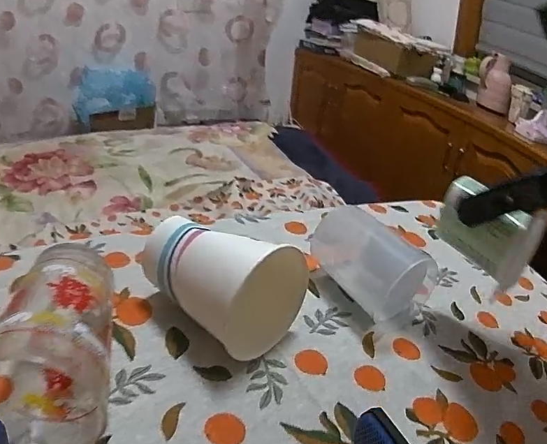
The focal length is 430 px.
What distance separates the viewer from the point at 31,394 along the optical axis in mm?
185

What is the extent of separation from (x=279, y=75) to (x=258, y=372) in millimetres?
2265

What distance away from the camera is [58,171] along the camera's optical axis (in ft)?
3.458

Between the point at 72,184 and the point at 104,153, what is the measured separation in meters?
0.210

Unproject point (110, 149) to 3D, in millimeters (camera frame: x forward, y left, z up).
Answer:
(1214, 478, 229)

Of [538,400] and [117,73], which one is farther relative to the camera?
[117,73]

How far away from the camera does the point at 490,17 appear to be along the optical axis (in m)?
1.714

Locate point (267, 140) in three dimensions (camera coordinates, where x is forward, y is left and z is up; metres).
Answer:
(1.450, 0.013, 0.277)

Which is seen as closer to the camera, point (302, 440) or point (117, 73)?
point (302, 440)

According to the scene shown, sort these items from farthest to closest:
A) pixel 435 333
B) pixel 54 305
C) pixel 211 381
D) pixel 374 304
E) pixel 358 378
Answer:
pixel 435 333 → pixel 374 304 → pixel 358 378 → pixel 211 381 → pixel 54 305

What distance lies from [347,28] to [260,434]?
6.965 ft

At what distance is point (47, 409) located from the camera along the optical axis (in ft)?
0.590

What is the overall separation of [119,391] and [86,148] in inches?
45.67

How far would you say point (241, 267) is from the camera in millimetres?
215

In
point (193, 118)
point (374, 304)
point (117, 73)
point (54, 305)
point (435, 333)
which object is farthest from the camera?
point (193, 118)

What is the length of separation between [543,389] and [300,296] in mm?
204

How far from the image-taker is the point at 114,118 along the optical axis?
1.773m

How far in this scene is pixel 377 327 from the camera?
0.289 meters

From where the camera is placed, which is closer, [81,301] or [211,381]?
[81,301]

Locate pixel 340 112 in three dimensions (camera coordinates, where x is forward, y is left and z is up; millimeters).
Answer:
(2068, -343, 544)

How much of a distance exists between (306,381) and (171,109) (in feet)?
6.686

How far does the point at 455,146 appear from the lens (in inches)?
58.68

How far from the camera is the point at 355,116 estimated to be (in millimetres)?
1959
